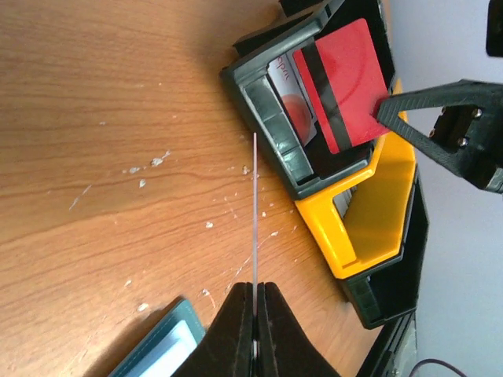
What width must the gripper clear to close on the red credit card?
[A] 5 cm
[B] 10 cm
[A] 5 cm
How much distance separates the camera from the red credit card?
[A] 41 cm
[B] 12 cm
[C] 22 cm
[D] 7 cm
[C] 22 cm
length the red credit card please
[A] 85 cm
[B] 18 cm
[C] 8 cm
[D] 39 cm
[C] 8 cm
